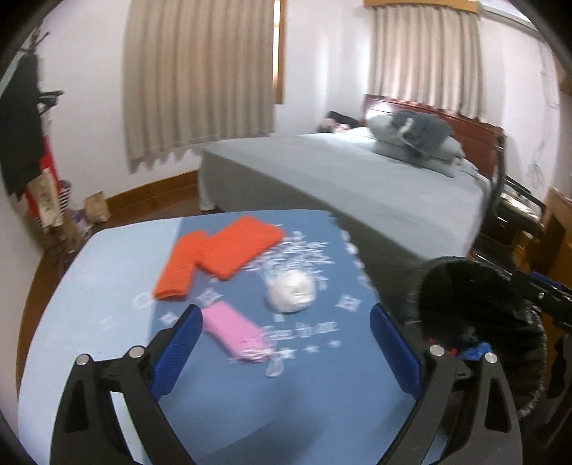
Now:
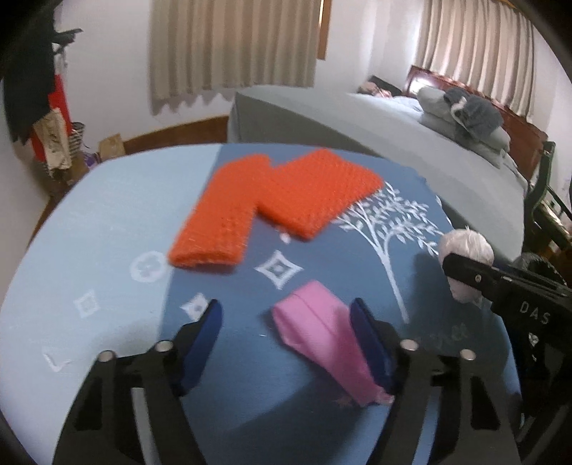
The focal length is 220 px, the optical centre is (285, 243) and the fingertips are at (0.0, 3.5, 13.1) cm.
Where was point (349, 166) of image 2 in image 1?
[262, 226]
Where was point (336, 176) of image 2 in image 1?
[250, 235]
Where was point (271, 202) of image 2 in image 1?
[204, 260]
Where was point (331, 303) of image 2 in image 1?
[228, 310]
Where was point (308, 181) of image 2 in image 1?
[230, 243]
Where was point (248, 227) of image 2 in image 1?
[192, 275]
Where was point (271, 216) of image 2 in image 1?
[205, 268]
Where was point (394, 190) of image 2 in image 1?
[302, 236]
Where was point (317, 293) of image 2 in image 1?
[222, 306]
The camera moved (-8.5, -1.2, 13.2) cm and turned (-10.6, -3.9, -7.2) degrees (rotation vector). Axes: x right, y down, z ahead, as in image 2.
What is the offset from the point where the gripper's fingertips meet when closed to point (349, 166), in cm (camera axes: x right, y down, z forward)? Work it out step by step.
Match in image 1: (262, 226)
Lens distortion: too large to triangulate
Depth by eye ~ 25.0 cm
Right of the camera ~ 7.8 cm
Down from the camera ~ -9.5 cm
From the fingertips = (right, down, depth) - fingertips = (7.8, -9.5, 25.0) - (0.0, 3.5, 13.1) = (7.8, -13.0, 11.9) cm
Between the fingers? no
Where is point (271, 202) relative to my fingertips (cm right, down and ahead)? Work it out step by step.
Match in image 1: (204, 260)
Lens distortion: too large to triangulate
Depth by eye ~ 18.8 cm
Right of the camera = (x - centre x) * depth / focal length = (271 - 285) * 18.8 / 220 = -1.2 cm
Down from the camera = (y - centre y) * depth / focal length = (202 - 243) * 18.8 / 220 = -3.5 cm
From the fingertips = (right, down, depth) - fingertips = (-1.2, -3.5, 18.8) - (0.0, 3.5, 13.1) = (-1.2, -7.0, 5.7) cm
Between the fingers? no
